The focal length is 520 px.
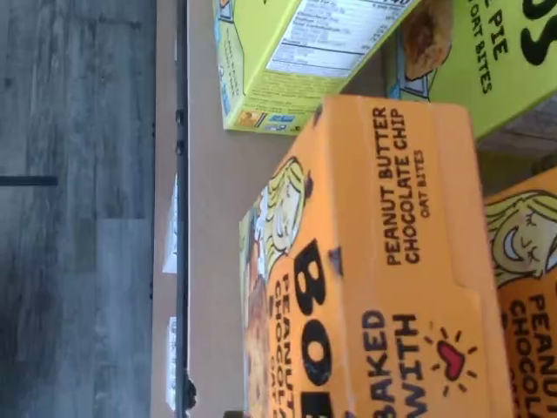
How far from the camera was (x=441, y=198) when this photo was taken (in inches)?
6.01

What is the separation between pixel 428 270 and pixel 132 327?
88.2 centimetres

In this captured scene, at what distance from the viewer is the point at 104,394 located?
0.909 m

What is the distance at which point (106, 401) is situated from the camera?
906 mm

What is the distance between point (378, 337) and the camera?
0.453 ft

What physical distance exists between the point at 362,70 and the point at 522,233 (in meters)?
0.167

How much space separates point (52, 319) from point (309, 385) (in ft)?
2.890

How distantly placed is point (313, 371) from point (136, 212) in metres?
0.906

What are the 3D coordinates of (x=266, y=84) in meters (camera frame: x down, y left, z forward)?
(-0.065, 0.009, 0.255)

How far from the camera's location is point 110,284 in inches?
37.80

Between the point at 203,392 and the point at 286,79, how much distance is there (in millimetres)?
160

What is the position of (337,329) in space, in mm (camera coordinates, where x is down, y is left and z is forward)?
(29, -13, 138)

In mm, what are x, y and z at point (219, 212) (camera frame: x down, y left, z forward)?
(-3, 37, 291)

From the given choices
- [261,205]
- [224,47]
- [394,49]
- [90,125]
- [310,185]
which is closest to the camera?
[310,185]

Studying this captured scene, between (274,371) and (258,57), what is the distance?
0.137 metres

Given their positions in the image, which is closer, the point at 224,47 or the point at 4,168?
the point at 224,47

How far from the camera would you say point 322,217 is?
14.9cm

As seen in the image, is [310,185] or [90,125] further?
[90,125]

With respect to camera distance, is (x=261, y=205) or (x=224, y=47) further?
(x=224, y=47)

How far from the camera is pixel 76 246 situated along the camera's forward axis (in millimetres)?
963

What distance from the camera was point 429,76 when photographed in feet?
0.946

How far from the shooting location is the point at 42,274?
36.86 inches

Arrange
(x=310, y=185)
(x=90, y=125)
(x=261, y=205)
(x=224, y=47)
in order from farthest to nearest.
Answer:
(x=90, y=125), (x=224, y=47), (x=261, y=205), (x=310, y=185)
